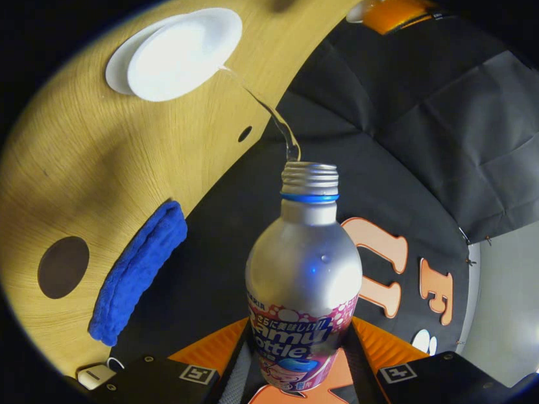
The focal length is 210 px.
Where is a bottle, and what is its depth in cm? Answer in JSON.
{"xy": [304, 275], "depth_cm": 8.6}
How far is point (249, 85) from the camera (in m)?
0.288
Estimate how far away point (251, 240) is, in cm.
49.7
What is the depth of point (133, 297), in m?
0.302
